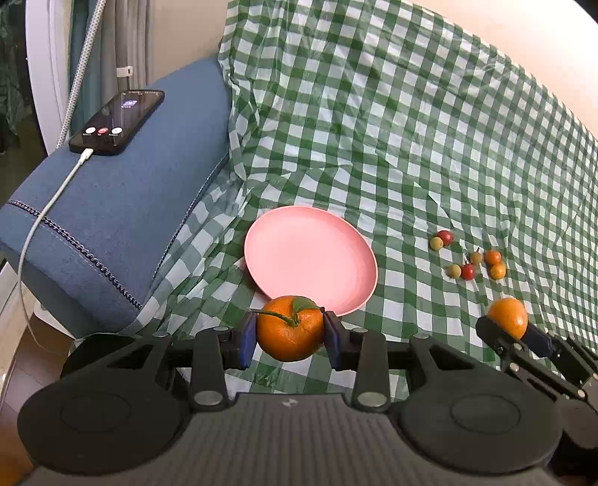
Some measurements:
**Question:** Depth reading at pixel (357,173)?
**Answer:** 584 millimetres

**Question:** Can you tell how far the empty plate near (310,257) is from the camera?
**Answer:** 414 millimetres

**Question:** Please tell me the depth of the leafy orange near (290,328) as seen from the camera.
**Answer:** 121 millimetres

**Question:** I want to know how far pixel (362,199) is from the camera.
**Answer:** 539 millimetres

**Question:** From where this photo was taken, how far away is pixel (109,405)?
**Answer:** 47 millimetres

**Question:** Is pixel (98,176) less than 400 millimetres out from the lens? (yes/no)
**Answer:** yes

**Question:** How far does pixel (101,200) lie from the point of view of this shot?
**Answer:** 216 millimetres

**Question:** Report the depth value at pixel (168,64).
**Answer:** 778 millimetres

